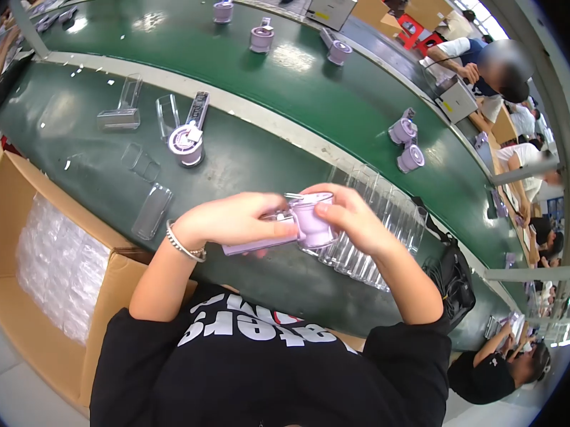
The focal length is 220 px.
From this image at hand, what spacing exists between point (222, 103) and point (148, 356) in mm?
456

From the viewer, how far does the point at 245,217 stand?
0.232 metres

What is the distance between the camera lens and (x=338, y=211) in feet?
0.746

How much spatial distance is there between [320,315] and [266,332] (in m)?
0.198

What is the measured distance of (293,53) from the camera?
1.551 feet

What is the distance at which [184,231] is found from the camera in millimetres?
214

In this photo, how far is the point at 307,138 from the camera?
43.2cm

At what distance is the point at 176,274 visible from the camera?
0.237m

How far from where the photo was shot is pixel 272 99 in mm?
446

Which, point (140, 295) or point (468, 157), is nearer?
point (140, 295)

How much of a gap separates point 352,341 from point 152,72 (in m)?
0.774

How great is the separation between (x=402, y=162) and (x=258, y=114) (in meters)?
0.366

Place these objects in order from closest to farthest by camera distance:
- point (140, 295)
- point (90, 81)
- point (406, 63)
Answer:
point (140, 295)
point (90, 81)
point (406, 63)

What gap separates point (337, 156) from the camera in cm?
44.2

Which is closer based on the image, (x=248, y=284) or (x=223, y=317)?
(x=223, y=317)

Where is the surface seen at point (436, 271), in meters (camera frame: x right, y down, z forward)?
(0.411, 0.153, 0.470)

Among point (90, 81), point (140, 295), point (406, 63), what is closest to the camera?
point (140, 295)

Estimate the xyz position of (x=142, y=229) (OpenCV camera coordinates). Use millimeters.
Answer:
(-247, 29, 322)

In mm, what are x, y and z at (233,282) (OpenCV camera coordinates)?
(-91, 123, 369)

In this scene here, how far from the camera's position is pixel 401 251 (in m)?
0.254

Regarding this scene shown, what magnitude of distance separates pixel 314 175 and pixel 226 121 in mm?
204

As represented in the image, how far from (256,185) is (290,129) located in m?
0.142

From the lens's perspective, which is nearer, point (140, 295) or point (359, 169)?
point (140, 295)
